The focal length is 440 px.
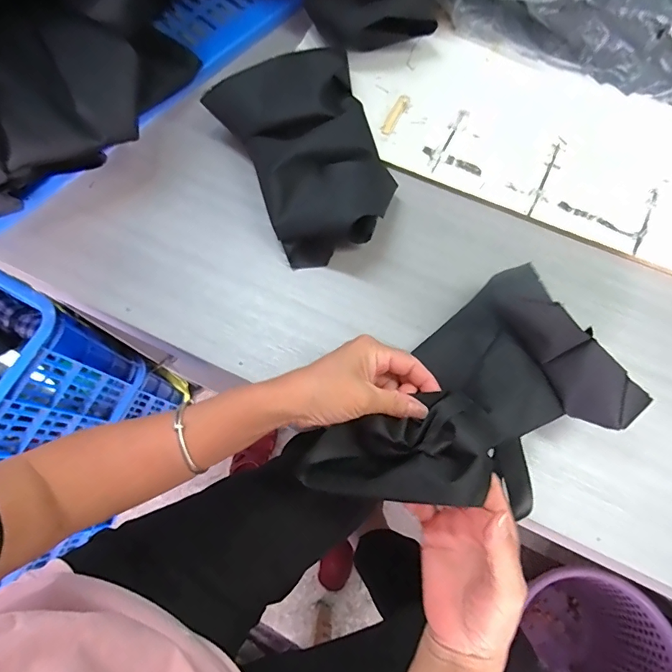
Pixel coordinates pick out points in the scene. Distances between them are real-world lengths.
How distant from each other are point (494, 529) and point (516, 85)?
498 millimetres

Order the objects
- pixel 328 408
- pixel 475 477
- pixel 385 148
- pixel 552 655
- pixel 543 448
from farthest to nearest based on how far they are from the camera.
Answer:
pixel 552 655, pixel 385 148, pixel 543 448, pixel 328 408, pixel 475 477

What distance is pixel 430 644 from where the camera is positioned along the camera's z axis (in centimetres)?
33.8

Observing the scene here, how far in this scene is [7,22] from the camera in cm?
39.5

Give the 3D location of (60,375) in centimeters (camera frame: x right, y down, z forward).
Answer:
(-41.5, 6.0, 66.7)

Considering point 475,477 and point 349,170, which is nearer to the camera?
point 475,477

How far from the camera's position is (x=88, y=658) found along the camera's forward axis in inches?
10.20

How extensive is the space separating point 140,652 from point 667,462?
1.535 ft

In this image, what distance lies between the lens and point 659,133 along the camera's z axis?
1.655 feet

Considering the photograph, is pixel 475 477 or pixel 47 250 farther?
pixel 47 250

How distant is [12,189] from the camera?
43.2 cm

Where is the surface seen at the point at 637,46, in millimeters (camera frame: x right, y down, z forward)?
(335, -322, 491)

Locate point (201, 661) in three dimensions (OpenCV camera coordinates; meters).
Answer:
(-0.115, 0.277, 0.376)

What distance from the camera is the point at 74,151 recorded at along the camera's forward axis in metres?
0.424

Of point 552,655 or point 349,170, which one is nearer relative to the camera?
point 349,170

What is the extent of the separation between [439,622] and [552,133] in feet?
1.650

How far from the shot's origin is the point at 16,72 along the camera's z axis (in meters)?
0.390

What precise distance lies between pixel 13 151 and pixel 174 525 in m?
0.398

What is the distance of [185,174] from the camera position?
489mm

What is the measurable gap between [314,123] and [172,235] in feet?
0.623

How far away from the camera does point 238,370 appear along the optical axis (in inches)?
17.18

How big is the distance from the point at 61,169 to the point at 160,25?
9.50 inches

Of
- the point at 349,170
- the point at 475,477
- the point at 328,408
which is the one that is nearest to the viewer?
the point at 475,477
